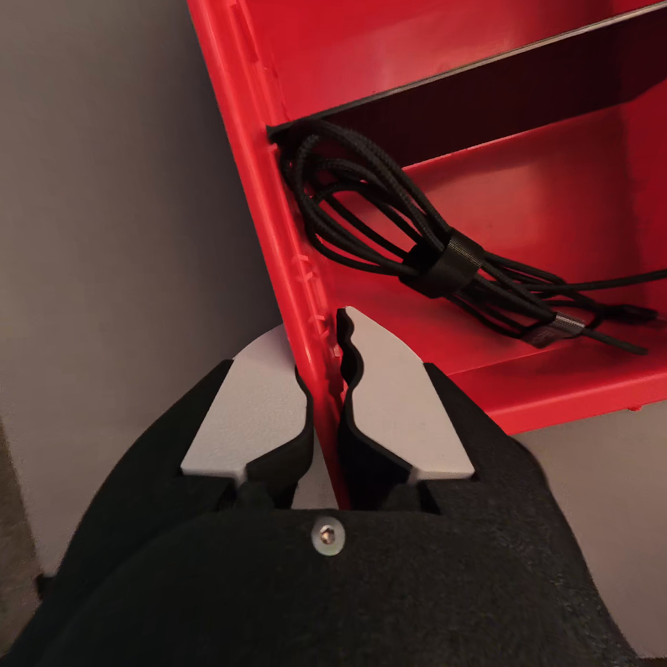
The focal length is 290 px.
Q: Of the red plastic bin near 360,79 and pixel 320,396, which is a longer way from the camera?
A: The red plastic bin near 360,79
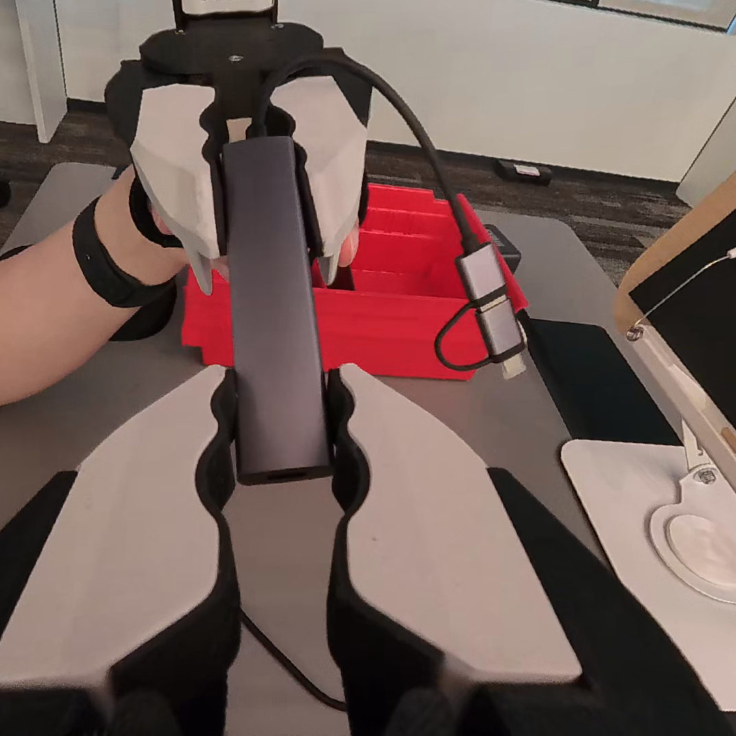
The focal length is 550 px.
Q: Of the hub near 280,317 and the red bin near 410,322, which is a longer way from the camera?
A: The red bin
